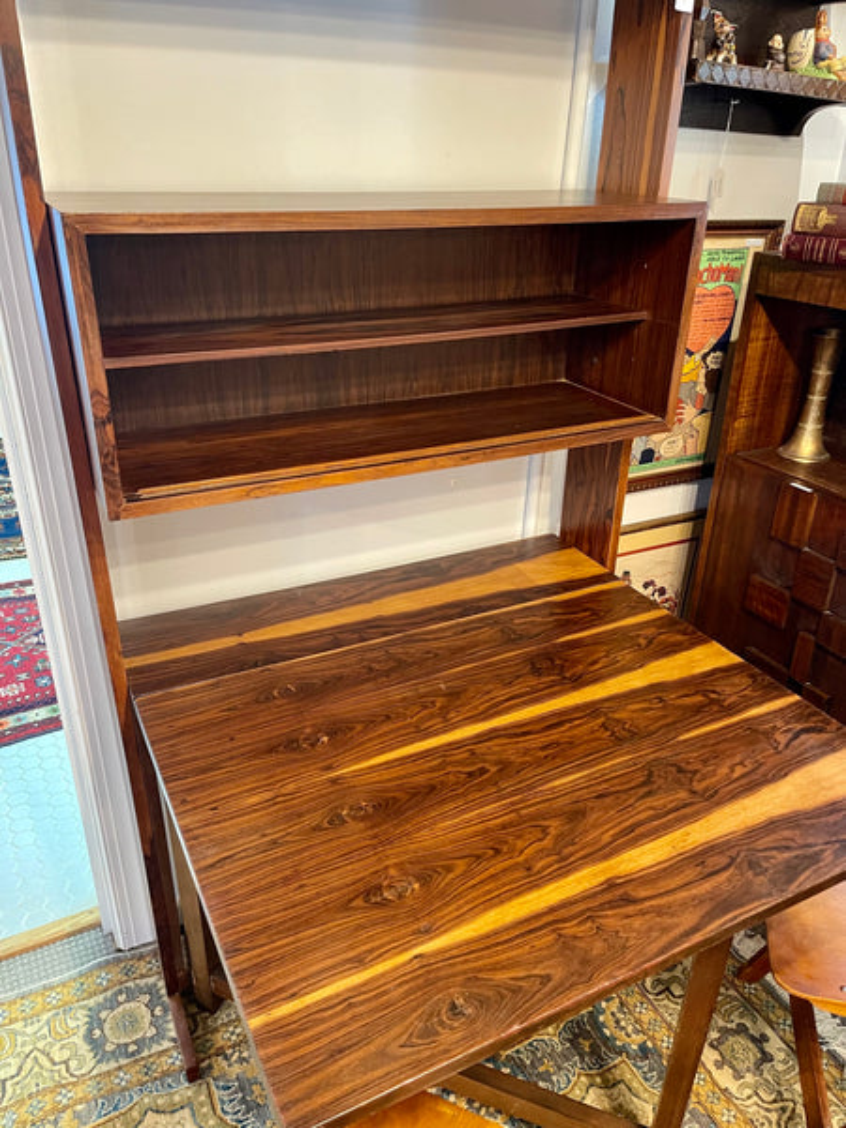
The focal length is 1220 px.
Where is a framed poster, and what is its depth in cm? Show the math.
Location: (702, 361)
Edge pixels: (664, 484), (741, 230)
Size in pixels = √((741 - 664)² + (484 - 230)²) = 265 px
Physical size ≈ 46.0 cm
Depth = focal length × physical size / size in pixels = 1220 × 46.0 / 265 = 211.8 cm
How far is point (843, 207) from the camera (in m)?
1.839
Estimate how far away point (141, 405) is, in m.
1.530
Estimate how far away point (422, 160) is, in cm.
161.3
